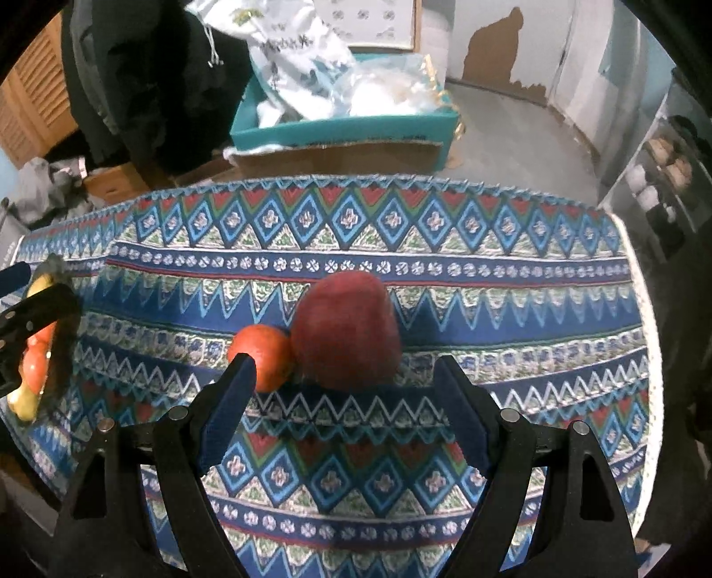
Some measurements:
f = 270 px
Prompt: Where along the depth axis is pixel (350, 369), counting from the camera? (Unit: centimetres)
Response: 13.9 cm.

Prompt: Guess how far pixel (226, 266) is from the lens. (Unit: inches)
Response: 8.7 in.

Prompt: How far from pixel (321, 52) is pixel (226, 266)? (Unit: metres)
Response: 0.431 m.

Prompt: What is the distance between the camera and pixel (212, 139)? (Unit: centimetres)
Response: 61.9 cm.

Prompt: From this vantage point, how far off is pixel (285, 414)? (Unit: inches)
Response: 7.0 in.

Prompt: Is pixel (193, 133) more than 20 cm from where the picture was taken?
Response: Yes.

